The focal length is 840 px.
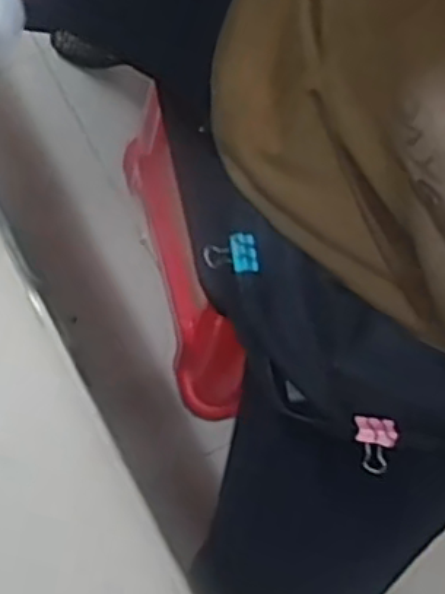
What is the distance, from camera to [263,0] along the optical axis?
17.61 inches

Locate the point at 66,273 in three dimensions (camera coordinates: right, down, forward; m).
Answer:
(-0.201, -0.030, 1.067)

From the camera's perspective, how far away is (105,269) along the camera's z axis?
3.593 ft

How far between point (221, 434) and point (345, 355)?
0.644m

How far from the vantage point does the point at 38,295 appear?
1.200 feet

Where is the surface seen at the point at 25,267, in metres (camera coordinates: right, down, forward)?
(-0.088, -0.013, 0.370)

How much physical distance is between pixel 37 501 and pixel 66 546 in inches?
0.89

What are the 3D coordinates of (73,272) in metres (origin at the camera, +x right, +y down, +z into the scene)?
(-0.192, -0.032, 1.072)

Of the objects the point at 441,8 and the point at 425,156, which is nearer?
the point at 441,8

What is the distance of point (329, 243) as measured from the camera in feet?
1.375

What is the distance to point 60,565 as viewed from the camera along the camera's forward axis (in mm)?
343

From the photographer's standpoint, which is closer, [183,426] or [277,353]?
[277,353]

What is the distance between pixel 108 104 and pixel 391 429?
2.536 ft

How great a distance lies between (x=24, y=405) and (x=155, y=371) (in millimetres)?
708

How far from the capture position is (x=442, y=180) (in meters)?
0.283

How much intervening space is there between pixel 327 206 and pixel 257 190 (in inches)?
1.49

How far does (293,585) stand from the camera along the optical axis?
0.549 metres

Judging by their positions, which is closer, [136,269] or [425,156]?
[425,156]

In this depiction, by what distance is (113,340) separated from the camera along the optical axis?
1.057 meters

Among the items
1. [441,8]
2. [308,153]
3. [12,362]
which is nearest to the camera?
[441,8]

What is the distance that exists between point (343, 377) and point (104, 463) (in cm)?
13.7

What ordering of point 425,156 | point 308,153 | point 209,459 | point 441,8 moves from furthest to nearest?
point 209,459 → point 308,153 → point 425,156 → point 441,8

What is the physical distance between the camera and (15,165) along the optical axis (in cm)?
107.4
